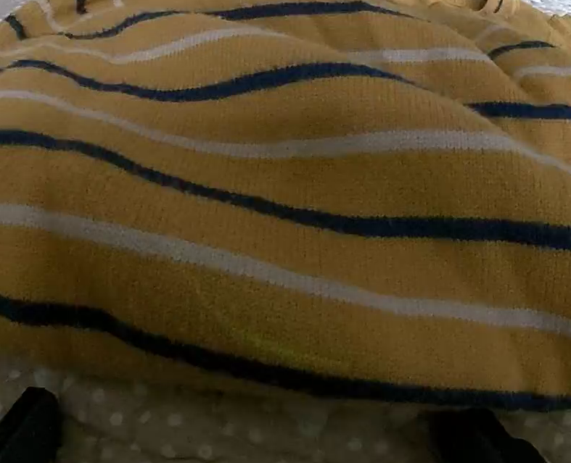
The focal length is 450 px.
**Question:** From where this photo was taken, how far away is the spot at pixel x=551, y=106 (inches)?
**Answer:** Approximately 4.9 inches

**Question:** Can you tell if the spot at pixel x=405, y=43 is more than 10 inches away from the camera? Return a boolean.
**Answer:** False

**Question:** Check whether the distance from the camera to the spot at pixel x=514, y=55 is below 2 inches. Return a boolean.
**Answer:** False

